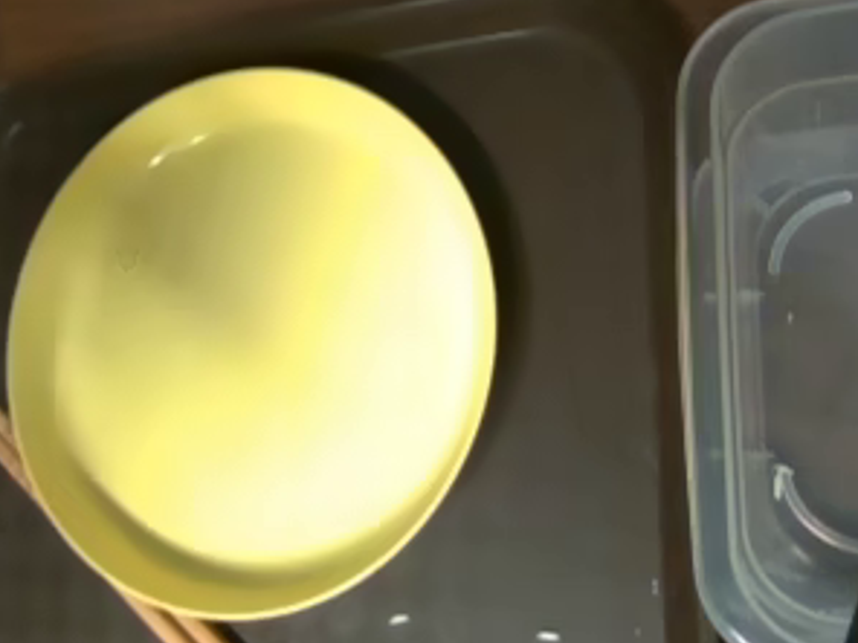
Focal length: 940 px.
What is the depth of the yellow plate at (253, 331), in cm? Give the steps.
Real span ≈ 18.6 cm
Edge pixels: (252, 70), (252, 615)
Span in pixels = 615 - 70 = 545 px
Distance from the camera = focal length * real span / span in pixels = 940 * 18.6 / 545 = 32.1 cm
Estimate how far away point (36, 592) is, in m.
0.351
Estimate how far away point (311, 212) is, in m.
0.331
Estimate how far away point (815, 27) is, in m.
0.186
